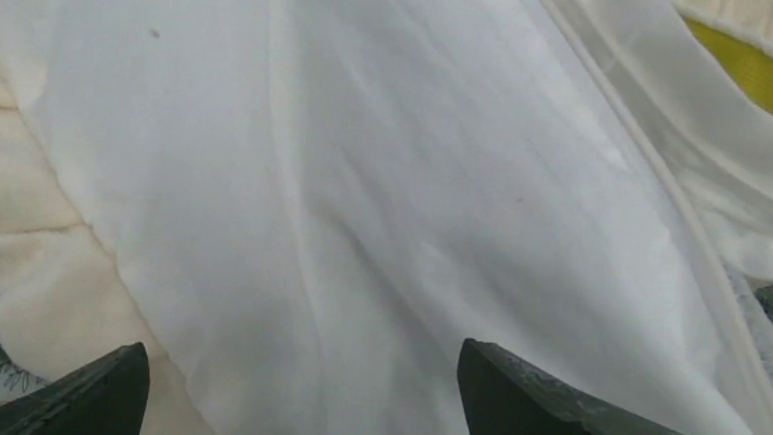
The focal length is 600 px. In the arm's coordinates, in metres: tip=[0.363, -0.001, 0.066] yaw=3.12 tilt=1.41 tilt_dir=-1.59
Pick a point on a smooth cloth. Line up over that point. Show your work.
Smooth cloth: pixel (343, 218)
Going straight down, the gripper lands at: (301, 393)
Offset right in the picture ≈ 0.013 m
Offset up in the picture ≈ 0.047 m
Picture right, in the arm's axes = (cos(yaw), sin(yaw)) = (cos(3.12), sin(3.12)) = (-1.000, 0.022)
Picture up, in the arm's axes = (-sin(yaw), cos(yaw)) = (-0.022, -1.000)
Move = offset right × picture right + offset up × picture up = 0.013 × (-1.000, 0.022) + 0.047 × (-0.022, -1.000) = (-0.014, -0.047) m
Target = tip + move = (0.363, -0.001) + (-0.014, -0.047) = (0.349, -0.048) m
Distance to move = √((-0.014)² + (-0.047)²) = 0.049 m
Lined up before the move (within 0.02 m)? 0.049 ≥ 0.02, so no
